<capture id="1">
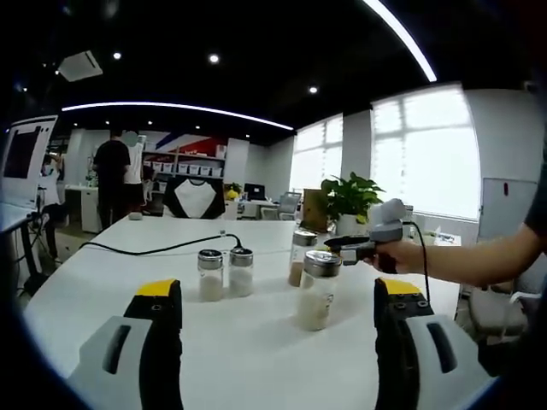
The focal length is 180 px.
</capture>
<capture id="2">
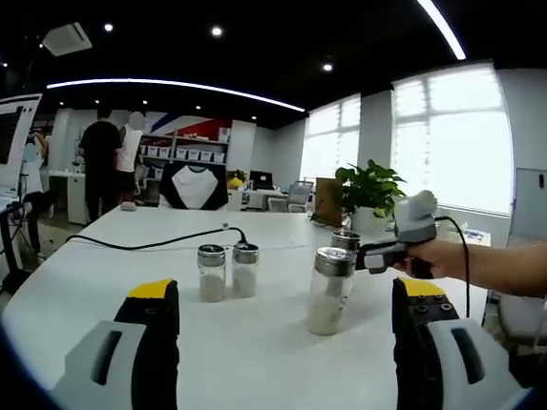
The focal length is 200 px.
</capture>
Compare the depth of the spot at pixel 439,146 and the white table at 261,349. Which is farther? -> spot at pixel 439,146
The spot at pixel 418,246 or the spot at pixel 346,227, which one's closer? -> spot at pixel 418,246
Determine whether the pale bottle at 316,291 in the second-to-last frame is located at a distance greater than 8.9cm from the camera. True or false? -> True.
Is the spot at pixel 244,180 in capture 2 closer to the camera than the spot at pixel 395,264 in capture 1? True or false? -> False.
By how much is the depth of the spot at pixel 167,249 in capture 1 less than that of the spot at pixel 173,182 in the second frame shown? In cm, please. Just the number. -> 74.0
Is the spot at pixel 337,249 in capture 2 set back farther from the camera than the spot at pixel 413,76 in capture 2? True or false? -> False.
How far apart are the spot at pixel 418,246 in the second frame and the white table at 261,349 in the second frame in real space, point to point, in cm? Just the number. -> 25.0
